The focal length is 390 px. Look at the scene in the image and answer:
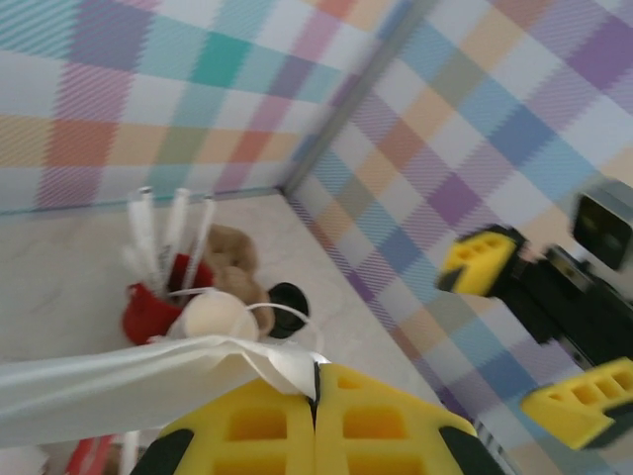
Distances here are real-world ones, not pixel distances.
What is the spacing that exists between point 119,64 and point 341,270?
0.69 m

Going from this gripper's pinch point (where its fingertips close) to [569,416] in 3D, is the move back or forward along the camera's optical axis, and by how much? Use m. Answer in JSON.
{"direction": "forward", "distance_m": 0.113}

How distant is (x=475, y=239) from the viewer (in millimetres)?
295

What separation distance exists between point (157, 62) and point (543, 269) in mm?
548

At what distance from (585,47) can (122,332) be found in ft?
2.89

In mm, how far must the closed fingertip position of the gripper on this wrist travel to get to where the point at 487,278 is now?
253

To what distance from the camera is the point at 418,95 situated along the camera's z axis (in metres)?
0.85

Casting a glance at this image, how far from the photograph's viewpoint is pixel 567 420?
207 mm

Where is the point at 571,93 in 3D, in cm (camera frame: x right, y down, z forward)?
(46.2, -25.8, 68.3)

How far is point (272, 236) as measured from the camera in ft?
2.94

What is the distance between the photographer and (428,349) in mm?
924

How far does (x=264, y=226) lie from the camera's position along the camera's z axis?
2.960 ft

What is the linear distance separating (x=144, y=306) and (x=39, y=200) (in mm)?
281

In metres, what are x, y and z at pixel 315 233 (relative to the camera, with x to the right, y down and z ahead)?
(0.011, -0.016, 1.056)

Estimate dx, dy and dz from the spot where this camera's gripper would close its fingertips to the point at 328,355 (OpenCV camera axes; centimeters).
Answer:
(3.4, 19.0, 65.4)

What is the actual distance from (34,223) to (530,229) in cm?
87.1

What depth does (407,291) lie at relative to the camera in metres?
0.93

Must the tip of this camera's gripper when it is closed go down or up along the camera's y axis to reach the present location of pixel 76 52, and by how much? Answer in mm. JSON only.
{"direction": "up", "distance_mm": 264}

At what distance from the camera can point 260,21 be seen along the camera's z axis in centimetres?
60.6

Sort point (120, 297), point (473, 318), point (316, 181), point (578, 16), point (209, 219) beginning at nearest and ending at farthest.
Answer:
point (209, 219), point (120, 297), point (578, 16), point (473, 318), point (316, 181)

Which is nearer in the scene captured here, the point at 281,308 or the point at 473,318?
the point at 281,308

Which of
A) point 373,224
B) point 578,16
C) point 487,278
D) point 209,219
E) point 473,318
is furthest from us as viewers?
point 373,224

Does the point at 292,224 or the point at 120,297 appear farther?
the point at 292,224

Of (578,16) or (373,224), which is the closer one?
(578,16)

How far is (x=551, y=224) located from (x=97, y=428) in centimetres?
81.9

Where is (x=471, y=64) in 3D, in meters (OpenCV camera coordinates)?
(0.322, -0.349, 0.773)

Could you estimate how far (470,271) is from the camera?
0.29 metres
